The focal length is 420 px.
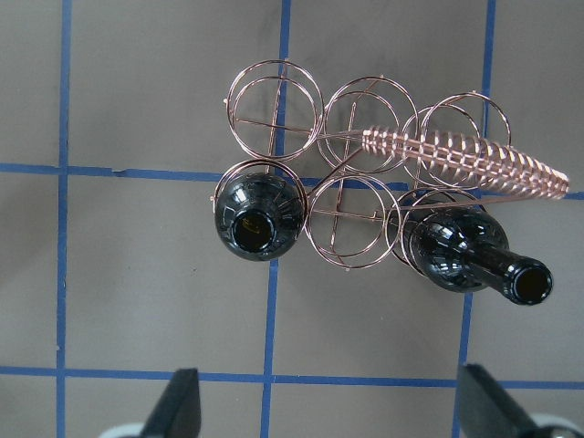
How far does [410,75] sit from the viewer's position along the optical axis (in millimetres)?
484

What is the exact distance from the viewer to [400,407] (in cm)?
51.7

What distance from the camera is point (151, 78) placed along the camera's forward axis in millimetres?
472

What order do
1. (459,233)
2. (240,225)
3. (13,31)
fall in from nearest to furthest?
(240,225), (459,233), (13,31)

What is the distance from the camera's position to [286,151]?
0.49 m

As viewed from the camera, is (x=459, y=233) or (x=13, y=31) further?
(x=13, y=31)

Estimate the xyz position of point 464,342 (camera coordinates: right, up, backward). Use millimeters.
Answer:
(203, -154, -514)

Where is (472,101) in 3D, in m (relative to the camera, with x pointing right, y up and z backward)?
(0.203, 0.133, -0.489)

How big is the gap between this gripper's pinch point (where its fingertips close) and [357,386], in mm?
388

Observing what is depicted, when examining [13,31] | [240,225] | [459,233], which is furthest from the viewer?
[13,31]

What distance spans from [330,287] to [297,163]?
0.15 meters

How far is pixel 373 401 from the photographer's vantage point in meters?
0.52

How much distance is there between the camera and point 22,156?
0.47 metres

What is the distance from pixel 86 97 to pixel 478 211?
42.4cm

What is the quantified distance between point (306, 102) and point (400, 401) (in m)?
0.38

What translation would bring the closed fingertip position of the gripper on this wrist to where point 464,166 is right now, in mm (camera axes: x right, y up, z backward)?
(60, 81, -18)

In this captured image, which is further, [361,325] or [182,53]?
[361,325]

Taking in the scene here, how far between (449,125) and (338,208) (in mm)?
161

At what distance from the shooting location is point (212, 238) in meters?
0.49

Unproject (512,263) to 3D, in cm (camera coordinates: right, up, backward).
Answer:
(13.2, -2.9, -25.9)

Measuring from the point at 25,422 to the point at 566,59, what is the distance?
770mm

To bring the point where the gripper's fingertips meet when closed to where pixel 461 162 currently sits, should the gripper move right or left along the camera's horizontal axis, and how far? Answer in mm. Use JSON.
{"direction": "right", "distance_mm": 58}

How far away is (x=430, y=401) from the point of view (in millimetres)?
518

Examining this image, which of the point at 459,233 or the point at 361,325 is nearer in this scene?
the point at 459,233

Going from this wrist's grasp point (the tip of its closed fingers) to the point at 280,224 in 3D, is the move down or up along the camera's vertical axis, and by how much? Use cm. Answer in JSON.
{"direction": "up", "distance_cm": 5.4}

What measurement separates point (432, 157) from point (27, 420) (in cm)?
56.4

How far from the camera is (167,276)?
0.49m
